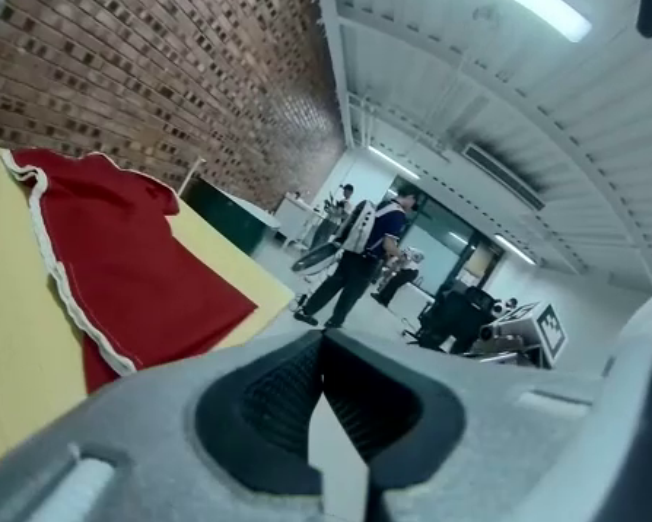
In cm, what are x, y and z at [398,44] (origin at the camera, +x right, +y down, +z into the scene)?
(72.2, -204.0, 144.8)

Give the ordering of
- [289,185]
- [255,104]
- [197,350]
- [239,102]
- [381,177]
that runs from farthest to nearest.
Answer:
[381,177] → [289,185] → [255,104] → [239,102] → [197,350]

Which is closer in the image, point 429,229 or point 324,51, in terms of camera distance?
point 324,51

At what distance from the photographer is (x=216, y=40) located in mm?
829

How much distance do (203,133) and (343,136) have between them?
316.3 cm

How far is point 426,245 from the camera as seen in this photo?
13.003 feet

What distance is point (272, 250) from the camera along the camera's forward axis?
313.4 centimetres

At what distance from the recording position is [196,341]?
263 millimetres

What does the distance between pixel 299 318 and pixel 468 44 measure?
9.681 ft

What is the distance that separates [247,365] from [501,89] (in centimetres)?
256.7

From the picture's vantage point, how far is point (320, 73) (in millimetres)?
1941

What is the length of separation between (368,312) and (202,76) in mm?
3235

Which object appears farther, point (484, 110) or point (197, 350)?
point (484, 110)

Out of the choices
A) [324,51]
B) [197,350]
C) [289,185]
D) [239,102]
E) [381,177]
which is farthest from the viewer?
[381,177]

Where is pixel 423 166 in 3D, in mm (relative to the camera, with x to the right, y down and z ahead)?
(1884, -1753, 3752)

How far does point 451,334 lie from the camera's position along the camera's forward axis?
74.75 inches

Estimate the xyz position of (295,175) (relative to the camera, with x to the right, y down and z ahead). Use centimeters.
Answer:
(-48.9, -134.7, 329.4)

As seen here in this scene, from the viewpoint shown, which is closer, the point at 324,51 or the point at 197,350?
the point at 197,350

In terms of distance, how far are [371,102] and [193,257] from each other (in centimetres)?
352.0

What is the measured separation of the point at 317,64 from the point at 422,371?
2705 millimetres

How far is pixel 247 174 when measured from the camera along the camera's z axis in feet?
7.064

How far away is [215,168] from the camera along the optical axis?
65.61 inches

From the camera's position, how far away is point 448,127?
2538 millimetres
